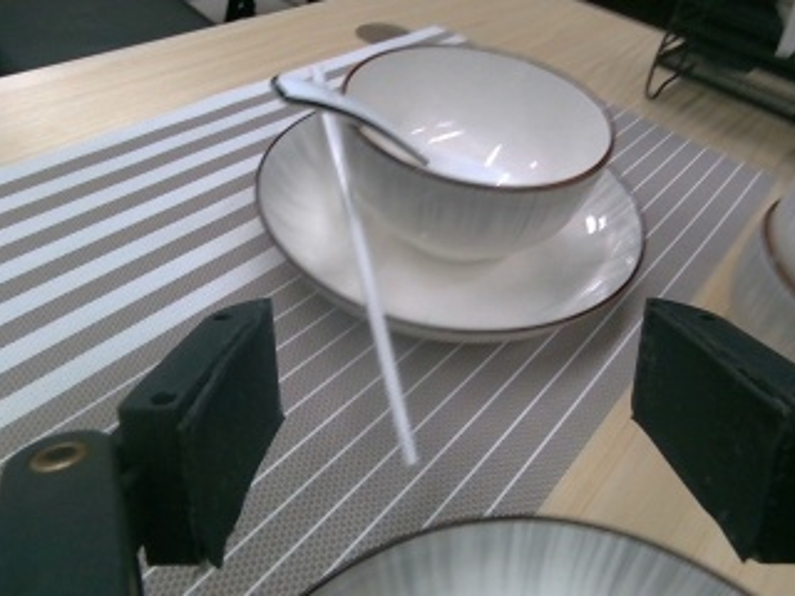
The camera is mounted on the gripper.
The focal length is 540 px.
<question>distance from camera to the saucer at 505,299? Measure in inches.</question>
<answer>I'd estimate 9.5in.</answer>
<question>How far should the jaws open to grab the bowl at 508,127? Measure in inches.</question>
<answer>I'd estimate 4.1in.</answer>
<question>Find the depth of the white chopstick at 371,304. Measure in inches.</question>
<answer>Somewhere near 7.5in.</answer>
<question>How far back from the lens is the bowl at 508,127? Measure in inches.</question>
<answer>Roughly 10.4in.</answer>
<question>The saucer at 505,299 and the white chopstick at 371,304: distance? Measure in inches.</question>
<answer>Around 3.0in, point to point.</answer>
